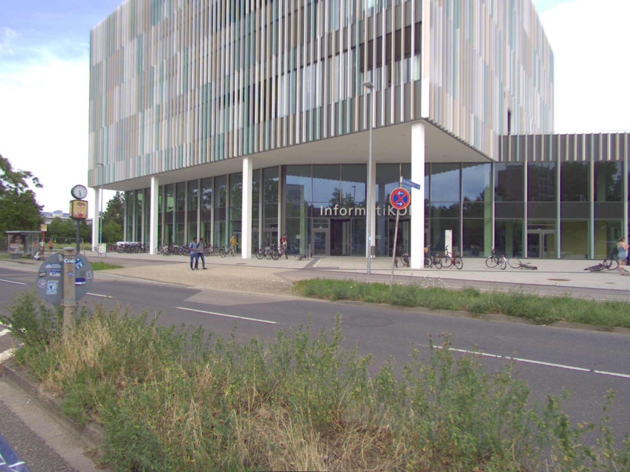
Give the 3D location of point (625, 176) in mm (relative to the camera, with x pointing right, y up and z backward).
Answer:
(24543, 4631, -32372)

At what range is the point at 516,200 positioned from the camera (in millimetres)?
32955

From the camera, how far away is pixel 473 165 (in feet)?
114

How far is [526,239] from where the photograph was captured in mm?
32860

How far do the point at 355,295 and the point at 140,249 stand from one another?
3788 centimetres

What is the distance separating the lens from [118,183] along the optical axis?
1755 inches

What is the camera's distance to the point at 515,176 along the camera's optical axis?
33095 mm

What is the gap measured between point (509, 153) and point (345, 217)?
1428 centimetres

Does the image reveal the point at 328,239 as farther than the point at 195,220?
No

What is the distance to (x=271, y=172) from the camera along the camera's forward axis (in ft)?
123

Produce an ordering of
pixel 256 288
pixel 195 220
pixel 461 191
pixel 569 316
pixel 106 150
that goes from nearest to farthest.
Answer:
1. pixel 569 316
2. pixel 256 288
3. pixel 461 191
4. pixel 195 220
5. pixel 106 150

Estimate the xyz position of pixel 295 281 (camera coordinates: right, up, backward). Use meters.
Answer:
(-0.79, -1.74, -15.36)

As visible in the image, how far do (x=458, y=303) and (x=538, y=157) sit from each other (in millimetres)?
28793

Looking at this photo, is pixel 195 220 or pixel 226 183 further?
pixel 195 220

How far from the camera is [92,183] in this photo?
4811cm

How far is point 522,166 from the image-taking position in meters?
33.2

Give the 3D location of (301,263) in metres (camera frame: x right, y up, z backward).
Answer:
(-0.96, -1.79, -25.89)

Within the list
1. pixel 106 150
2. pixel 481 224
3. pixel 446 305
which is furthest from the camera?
pixel 481 224

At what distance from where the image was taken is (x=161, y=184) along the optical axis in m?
44.8

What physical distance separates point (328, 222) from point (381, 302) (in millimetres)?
23896

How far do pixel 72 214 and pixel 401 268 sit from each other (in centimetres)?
2142

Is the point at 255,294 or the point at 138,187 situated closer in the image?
the point at 255,294

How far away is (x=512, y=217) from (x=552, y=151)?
6031mm
